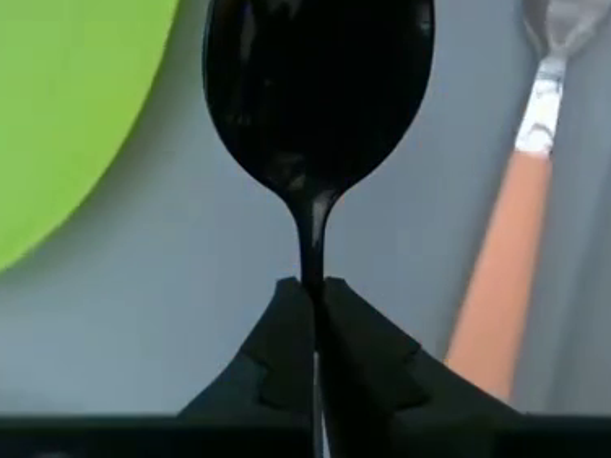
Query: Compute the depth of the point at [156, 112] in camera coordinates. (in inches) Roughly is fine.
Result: Roughly 6 inches.
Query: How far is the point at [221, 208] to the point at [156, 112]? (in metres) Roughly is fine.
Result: Roughly 0.04 metres.
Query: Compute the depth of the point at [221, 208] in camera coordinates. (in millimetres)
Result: Roughly 162 millimetres.
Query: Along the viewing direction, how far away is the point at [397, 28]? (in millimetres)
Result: Roughly 92 millimetres.
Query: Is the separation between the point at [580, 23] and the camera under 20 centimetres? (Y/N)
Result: Y.
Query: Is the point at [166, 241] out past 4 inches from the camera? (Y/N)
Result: Y.
